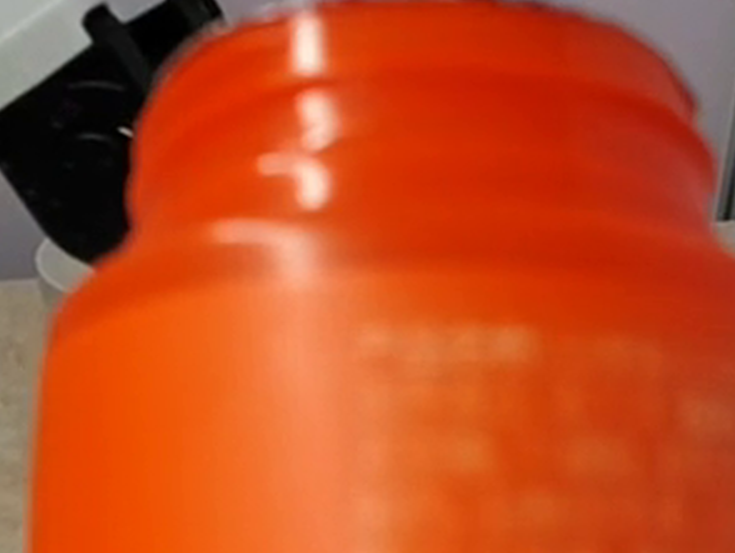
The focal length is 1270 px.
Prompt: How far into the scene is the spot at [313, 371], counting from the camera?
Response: 65 mm.

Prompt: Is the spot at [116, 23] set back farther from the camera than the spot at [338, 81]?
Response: Yes.

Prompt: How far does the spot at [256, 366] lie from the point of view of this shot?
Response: 66 mm.

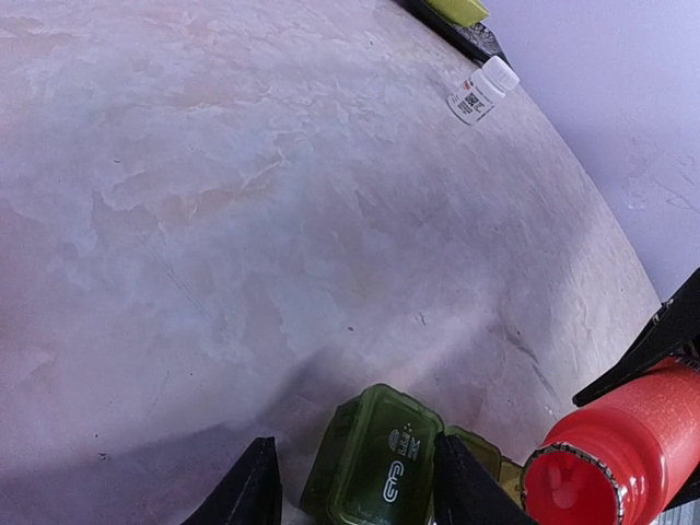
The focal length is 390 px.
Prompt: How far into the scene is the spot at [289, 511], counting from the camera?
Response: 93 mm.

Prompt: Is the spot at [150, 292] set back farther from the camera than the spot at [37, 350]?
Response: Yes.

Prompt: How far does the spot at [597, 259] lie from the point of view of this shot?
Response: 352 mm.

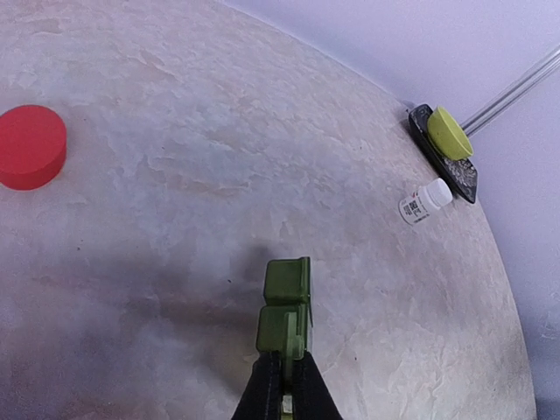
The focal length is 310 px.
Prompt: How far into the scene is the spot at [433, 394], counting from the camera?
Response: 228 mm.

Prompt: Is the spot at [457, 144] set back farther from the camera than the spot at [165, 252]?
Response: Yes.

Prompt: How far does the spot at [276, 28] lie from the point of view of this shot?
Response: 415 mm.

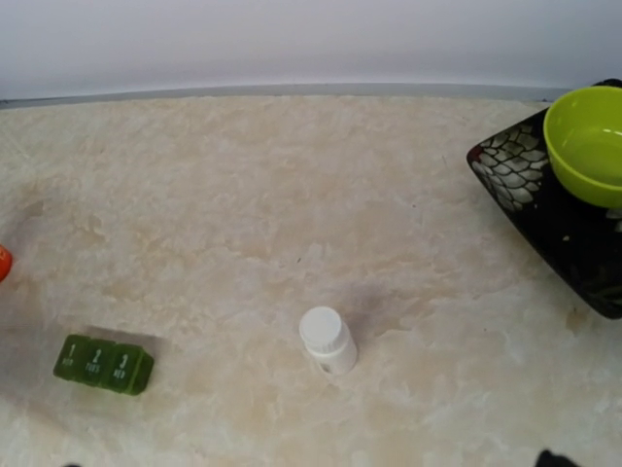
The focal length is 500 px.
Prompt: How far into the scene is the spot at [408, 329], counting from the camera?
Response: 370 mm.

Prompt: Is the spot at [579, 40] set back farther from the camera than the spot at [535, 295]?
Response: Yes.

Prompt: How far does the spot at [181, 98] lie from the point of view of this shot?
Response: 616 mm.

